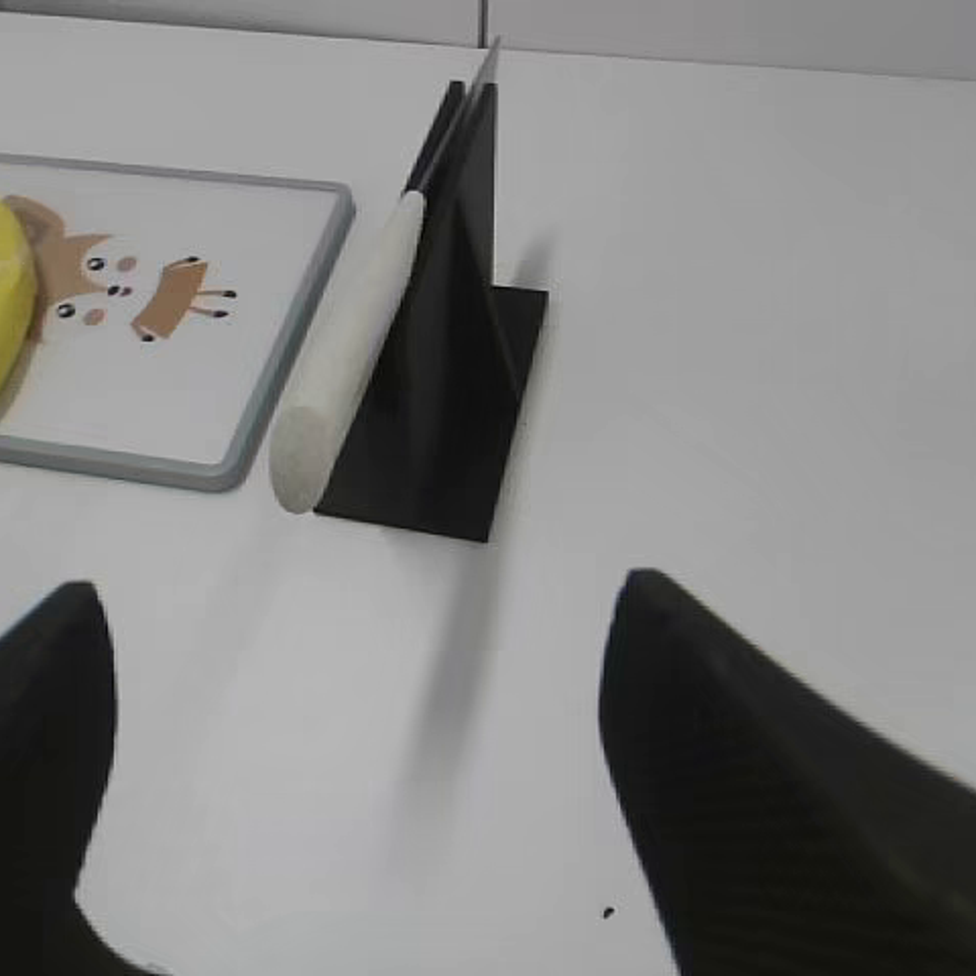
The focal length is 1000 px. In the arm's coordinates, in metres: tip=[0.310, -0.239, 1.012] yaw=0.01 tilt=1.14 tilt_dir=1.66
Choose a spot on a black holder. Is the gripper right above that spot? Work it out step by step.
Black holder: at (423, 452)
Spot straight below the gripper: below the picture
Offset right in the picture ≈ 0.000 m
Offset up in the picture ≈ 0.198 m
Picture right, in the arm's axes = (cos(yaw), sin(yaw)) = (cos(0.01), sin(0.01)) = (1.000, 0.010)
Picture up, in the arm's axes = (-sin(yaw), cos(yaw)) = (-0.010, 1.000)
Move = offset right × picture right + offset up × picture up = 0.000 × (1.000, 0.010) + 0.198 × (-0.010, 1.000) = (-0.002, 0.198) m
Goal = tip + move = (0.310, -0.239) + (-0.002, 0.198) = (0.308, -0.041) m
Distance to move = √((-0.002)² + 0.198²) = 0.198 m
Lined up (within 0.02 m)? 0.198 ≥ 0.02, so no
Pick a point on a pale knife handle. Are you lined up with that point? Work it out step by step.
Pale knife handle: at (338, 360)
Spot straight below the gripper: below the picture
Offset right in the picture ≈ -0.018 m
Offset up in the picture ≈ 0.141 m
Picture right, in the arm's axes = (cos(yaw), sin(yaw)) = (cos(0.01), sin(0.01)) = (1.000, 0.010)
Picture up, in the arm's axes = (-sin(yaw), cos(yaw)) = (-0.010, 1.000)
Move = offset right × picture right + offset up × picture up = -0.018 × (1.000, 0.010) + 0.141 × (-0.010, 1.000) = (-0.019, 0.141) m
Goal = tip + move = (0.310, -0.239) + (-0.019, 0.141) = (0.291, -0.098) m
Distance to move = √((-0.019)² + 0.141²) = 0.142 m
Lined up (within 0.02 m)? 0.142 ≥ 0.02, so no
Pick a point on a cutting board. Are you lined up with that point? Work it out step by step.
Cutting board: at (179, 279)
Spot straight below the gripper: below the picture
Offset right in the picture ≈ -0.124 m
Offset up in the picture ≈ 0.352 m
Picture right, in the arm's axes = (cos(yaw), sin(yaw)) = (cos(0.01), sin(0.01)) = (1.000, 0.010)
Picture up, in the arm's axes = (-sin(yaw), cos(yaw)) = (-0.010, 1.000)
Move = offset right × picture right + offset up × picture up = -0.124 × (1.000, 0.010) + 0.352 × (-0.010, 1.000) = (-0.128, 0.351) m
Goal = tip + move = (0.310, -0.239) + (-0.128, 0.351) = (0.182, 0.112) m
Distance to move = √((-0.128)² + 0.351²) = 0.374 m
Lined up (within 0.02 m)? 0.374 ≥ 0.02, so no
